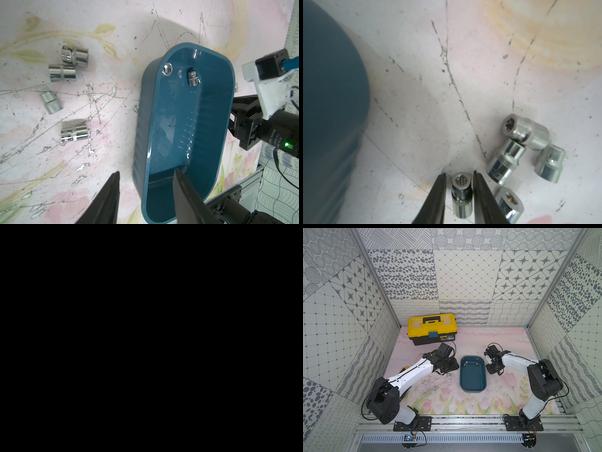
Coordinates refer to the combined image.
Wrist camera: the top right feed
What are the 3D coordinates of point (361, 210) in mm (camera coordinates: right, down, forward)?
(-71, 72, 103)

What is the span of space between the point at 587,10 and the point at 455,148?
119mm

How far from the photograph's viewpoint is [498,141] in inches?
3.71

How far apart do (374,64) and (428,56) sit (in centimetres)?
3.1

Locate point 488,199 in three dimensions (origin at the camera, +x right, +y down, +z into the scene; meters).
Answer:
(0.019, 0.044, 0.067)

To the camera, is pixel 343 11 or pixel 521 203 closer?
pixel 343 11

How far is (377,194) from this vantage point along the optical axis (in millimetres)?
100

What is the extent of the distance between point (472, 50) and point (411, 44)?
1.42 inches

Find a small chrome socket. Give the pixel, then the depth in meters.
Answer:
[462,195], 0.088 meters

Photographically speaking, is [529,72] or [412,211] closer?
[529,72]

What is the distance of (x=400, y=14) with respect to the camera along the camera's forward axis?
68 millimetres

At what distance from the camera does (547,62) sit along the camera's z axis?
8.0cm

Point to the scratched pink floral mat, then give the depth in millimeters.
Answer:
[455, 58], 76 millimeters

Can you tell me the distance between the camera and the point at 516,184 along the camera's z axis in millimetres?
107

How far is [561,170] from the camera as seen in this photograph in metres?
0.089

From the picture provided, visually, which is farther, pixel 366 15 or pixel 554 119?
pixel 554 119

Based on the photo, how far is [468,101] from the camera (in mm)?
84

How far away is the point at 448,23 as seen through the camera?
7.1 centimetres

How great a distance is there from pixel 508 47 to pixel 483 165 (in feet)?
0.268
